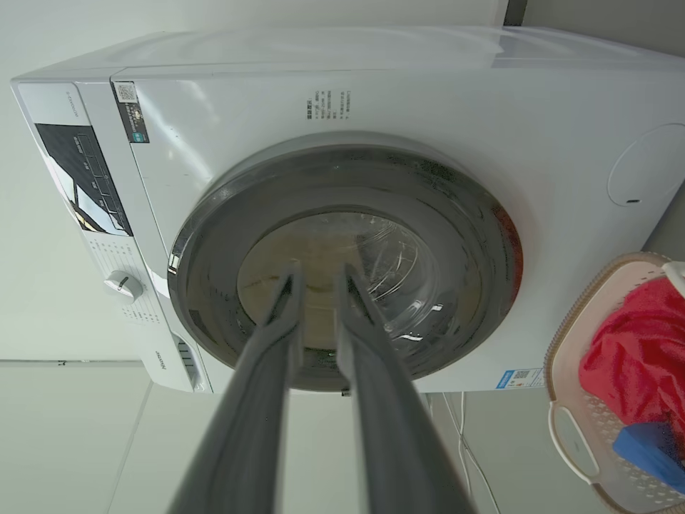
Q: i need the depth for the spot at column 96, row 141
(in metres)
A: The spot at column 96, row 141 sits about 0.372 metres away.
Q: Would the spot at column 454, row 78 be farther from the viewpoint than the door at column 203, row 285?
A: nope
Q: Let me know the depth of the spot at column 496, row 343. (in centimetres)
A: It's 65.0 centimetres away.
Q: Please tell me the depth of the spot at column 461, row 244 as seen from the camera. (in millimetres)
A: It's roughly 456 millimetres from the lens.
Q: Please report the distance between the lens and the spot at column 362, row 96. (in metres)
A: It's about 0.369 metres away.
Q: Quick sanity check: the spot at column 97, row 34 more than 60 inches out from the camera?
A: nope
